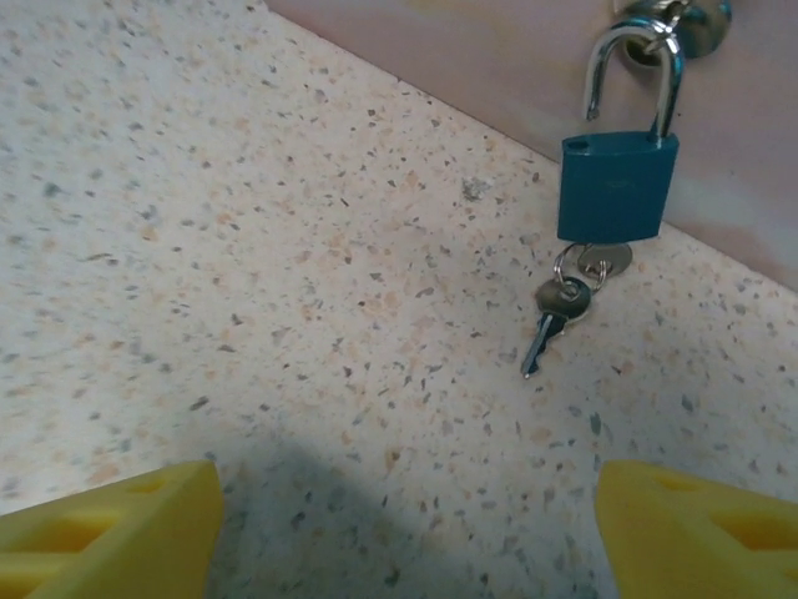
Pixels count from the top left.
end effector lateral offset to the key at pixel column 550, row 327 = right by 3.8 cm
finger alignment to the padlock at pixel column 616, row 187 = right by 4.8 cm, up by 4.7 cm
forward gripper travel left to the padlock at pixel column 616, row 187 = 4.5 cm
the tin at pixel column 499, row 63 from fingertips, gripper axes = right by 2.5 cm, up by 7.3 cm, forward by 8.2 cm
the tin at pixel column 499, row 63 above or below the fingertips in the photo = above
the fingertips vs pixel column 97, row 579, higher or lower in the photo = higher
